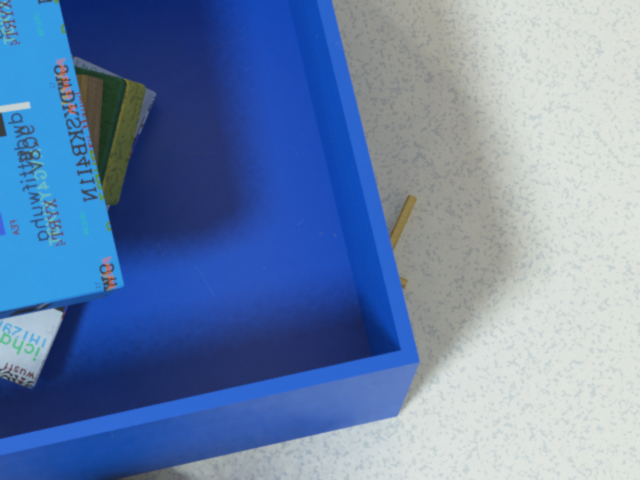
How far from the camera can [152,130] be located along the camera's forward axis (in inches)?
29.72

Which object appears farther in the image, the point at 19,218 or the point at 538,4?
the point at 538,4

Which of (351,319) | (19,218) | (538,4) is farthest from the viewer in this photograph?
(538,4)

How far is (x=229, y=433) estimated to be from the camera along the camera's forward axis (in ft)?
2.083

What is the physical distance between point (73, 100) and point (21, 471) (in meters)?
0.163

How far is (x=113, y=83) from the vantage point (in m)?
0.650

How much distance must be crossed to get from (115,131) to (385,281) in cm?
17.0

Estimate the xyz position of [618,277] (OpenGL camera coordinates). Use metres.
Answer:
(0.159, -0.020, -0.737)

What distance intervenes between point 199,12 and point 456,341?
0.233m

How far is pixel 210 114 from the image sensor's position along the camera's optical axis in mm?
757

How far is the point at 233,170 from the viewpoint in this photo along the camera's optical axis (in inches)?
29.49

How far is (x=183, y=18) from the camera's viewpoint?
772 mm

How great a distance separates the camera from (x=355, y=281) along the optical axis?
0.723 meters

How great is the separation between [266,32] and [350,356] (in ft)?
0.618

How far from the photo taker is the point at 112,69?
0.764 m

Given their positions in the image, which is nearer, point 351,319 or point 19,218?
point 19,218

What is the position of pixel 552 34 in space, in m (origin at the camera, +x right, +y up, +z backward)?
(0.130, 0.115, -0.772)

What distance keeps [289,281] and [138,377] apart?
3.70 inches

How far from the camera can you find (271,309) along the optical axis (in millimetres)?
730

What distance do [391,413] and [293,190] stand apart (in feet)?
0.439

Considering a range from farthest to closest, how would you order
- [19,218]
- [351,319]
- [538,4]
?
[538,4] → [351,319] → [19,218]

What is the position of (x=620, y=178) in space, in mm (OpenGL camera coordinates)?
(164, 33, -751)
